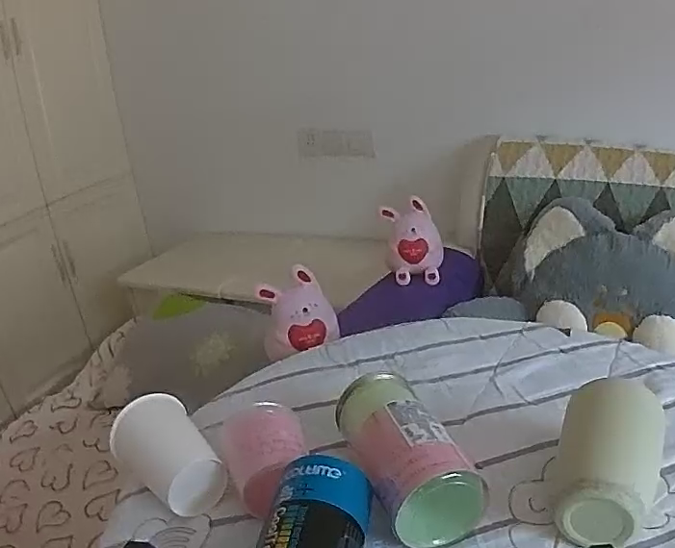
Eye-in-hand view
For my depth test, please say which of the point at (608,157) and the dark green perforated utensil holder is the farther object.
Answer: Not visible.
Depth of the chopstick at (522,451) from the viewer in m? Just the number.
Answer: No chopstick in view.
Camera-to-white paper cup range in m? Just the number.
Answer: 0.409
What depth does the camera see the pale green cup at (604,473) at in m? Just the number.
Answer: 0.315
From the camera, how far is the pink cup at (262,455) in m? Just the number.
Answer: 0.396
